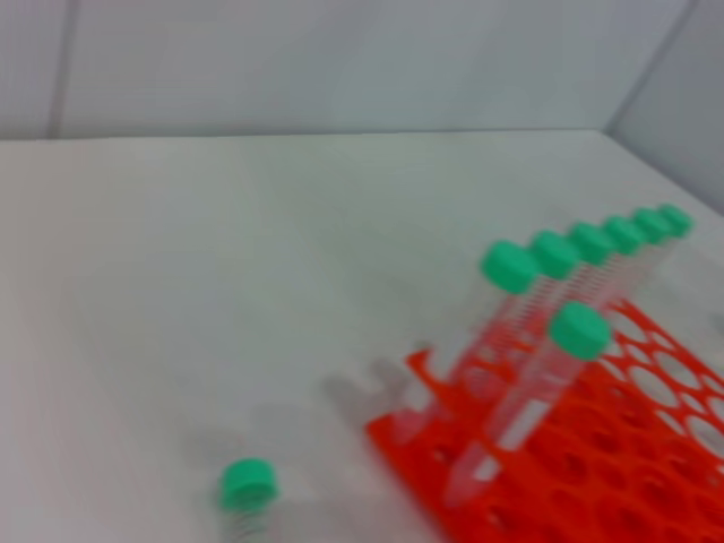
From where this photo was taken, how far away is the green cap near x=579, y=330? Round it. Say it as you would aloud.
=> Twenty-four centimetres
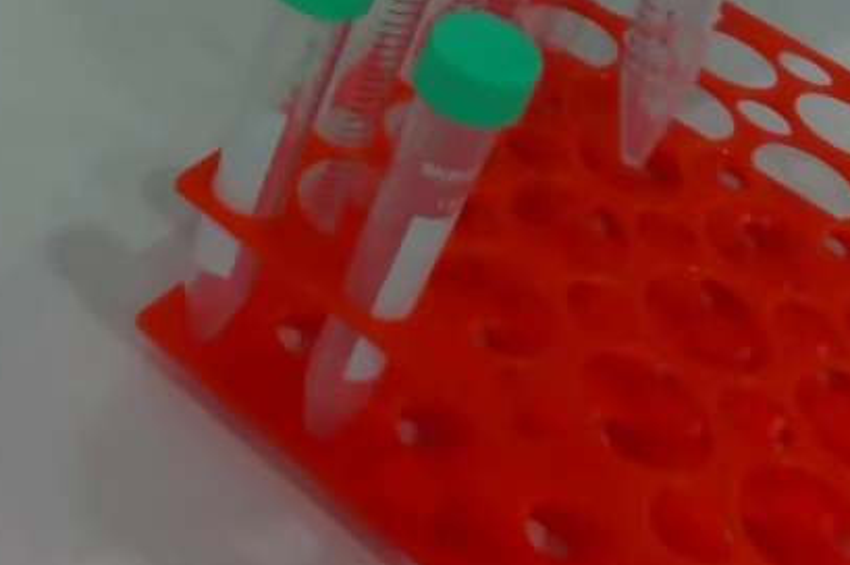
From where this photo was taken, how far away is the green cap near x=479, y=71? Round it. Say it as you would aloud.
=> Twenty-one centimetres
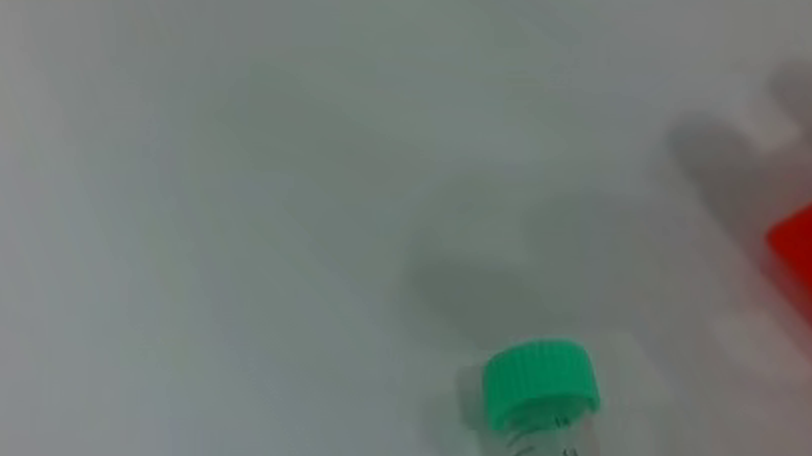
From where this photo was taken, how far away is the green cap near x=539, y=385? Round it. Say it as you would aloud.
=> Twenty-one centimetres
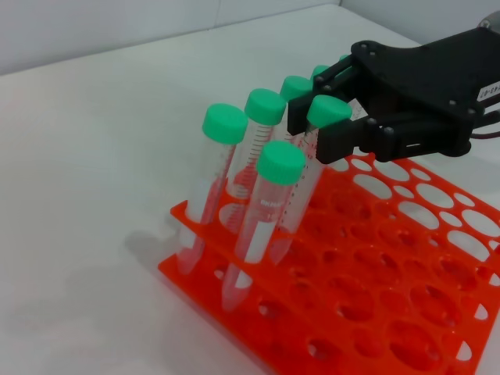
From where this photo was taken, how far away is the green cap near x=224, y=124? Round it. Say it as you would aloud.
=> Twenty-two centimetres
